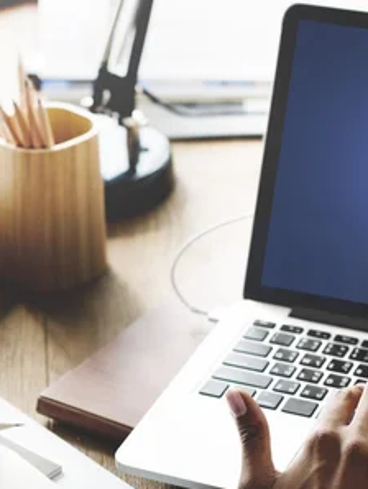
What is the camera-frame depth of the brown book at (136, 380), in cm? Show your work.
Edges: (70, 426), (187, 309)
Real size across the line of sight ≈ 15.7 cm
Size in pixels = √((187 − 70)² + (426 − 309)²) = 165 px
Focal length ≈ 1140 px
Distance from the camera = focal length × real size ÷ size in pixels = 1140 × 15.7 ÷ 165 = 108.5 cm
